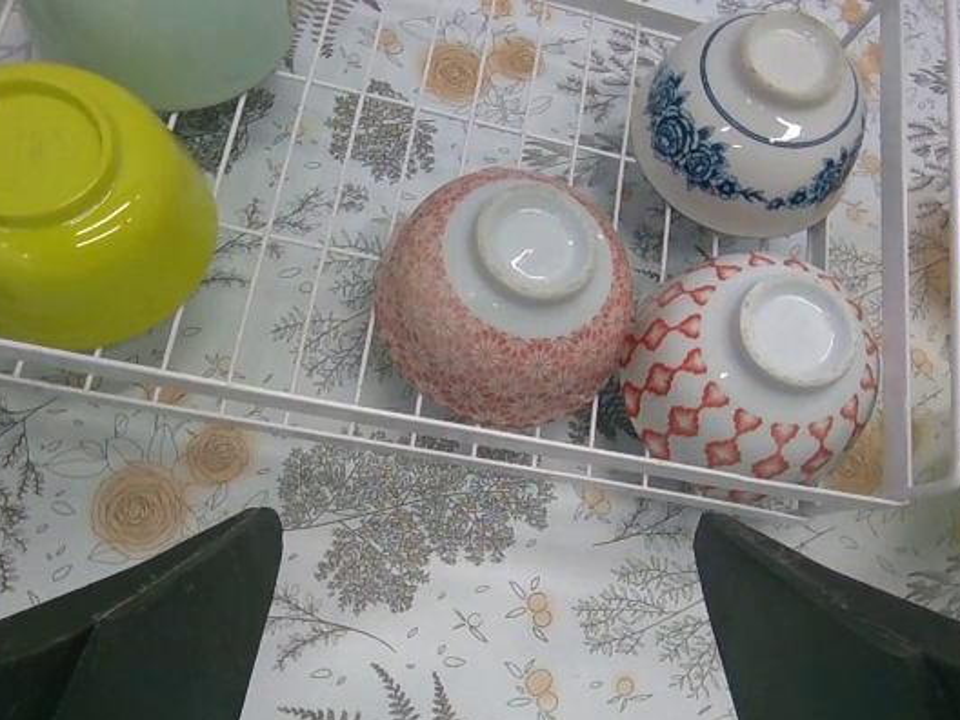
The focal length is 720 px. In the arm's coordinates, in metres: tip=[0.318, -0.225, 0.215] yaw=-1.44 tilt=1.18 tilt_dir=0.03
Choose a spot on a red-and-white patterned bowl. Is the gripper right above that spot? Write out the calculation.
Red-and-white patterned bowl: pixel (751, 355)
Where the gripper would land: (392, 597)
Error right in the picture: about 0.123 m
Error up in the picture: about 0.086 m
Picture right, in the arm's axes = (cos(yaw), sin(yaw)) = (cos(-1.44), sin(-1.44)) = (0.130, -0.991)
Picture up, in the arm's axes = (-sin(yaw), cos(yaw)) = (0.991, 0.130)
Move = error right * picture right + error up * picture up = 0.123 * (0.130, -0.991) + 0.086 * (0.991, 0.130) = (0.101, -0.111) m
Goal = tip + move = (0.318, -0.225) + (0.101, -0.111) = (0.419, -0.336) m
Length of the move = sqrt(0.101^2 + (-0.111)^2) = 0.150 m
Lined up (within 0.02 m)? 0.150 >= 0.02, so no
